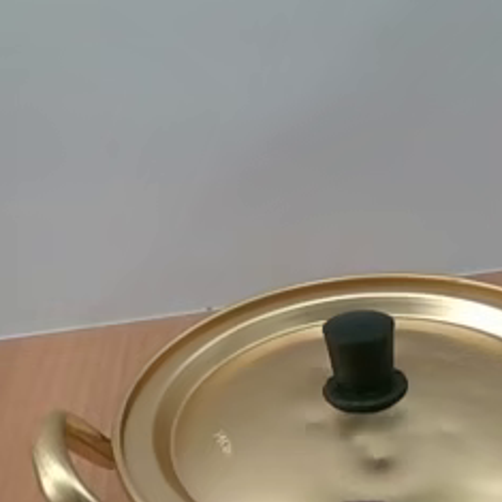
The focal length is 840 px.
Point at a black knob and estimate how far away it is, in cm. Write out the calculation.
Pixel: (368, 385)
Edge pixels: (365, 310), (365, 411)
Size in pixels = 411 - 310 = 101 px
Real size ~ 3.1 cm
Distance = focal length * real size / size in pixels = 840 * 3.1 / 101 = 25.8 cm
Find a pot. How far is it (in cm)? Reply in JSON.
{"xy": [447, 398], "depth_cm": 26.2}
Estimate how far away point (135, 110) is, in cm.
44.1
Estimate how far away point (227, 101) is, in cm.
44.1
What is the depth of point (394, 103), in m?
0.447
